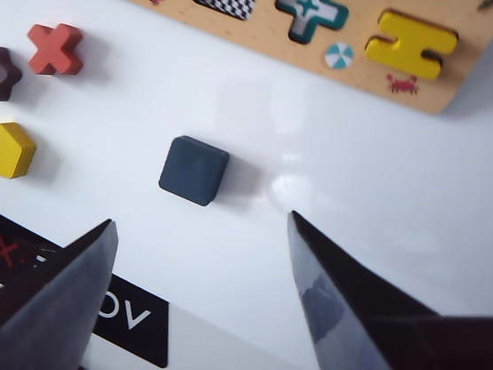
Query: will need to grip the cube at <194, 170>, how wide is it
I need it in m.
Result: 0.034
